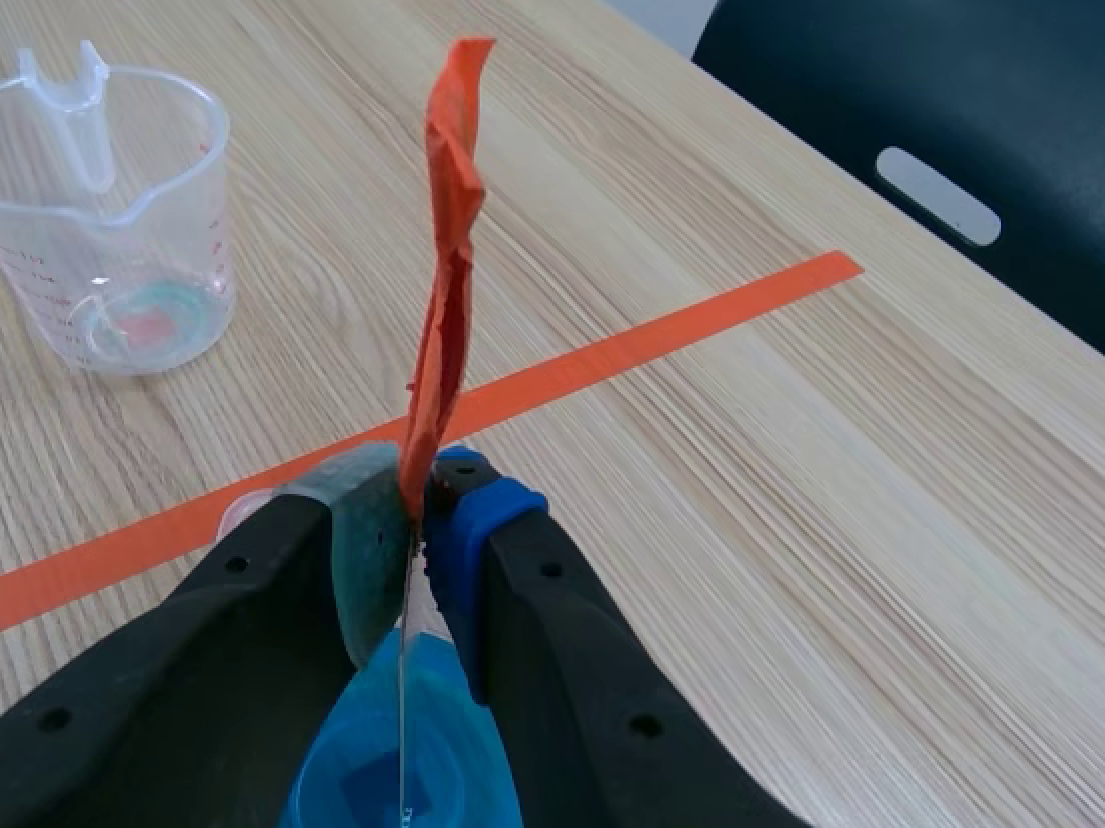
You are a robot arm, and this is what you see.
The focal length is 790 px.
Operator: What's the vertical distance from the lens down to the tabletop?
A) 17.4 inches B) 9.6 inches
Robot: B
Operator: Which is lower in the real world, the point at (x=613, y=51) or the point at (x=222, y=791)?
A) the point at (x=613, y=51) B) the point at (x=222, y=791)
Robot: A
